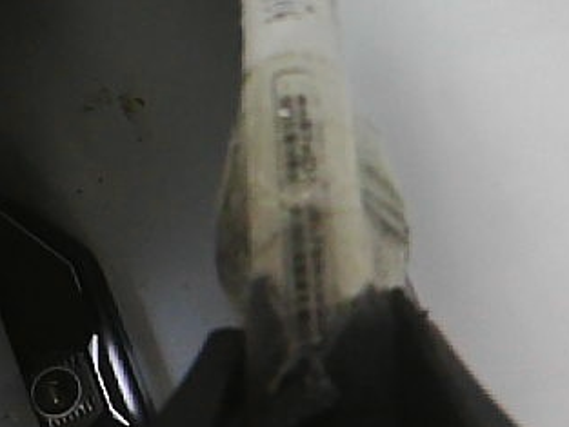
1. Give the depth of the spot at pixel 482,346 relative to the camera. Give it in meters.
0.423m
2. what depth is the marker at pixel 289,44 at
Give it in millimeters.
123mm
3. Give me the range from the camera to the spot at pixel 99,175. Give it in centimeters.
117.2cm
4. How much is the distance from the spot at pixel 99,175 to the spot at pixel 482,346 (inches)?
32.6in
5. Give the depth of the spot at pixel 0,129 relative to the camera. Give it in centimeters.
117.6cm
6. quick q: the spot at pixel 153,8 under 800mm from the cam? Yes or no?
No
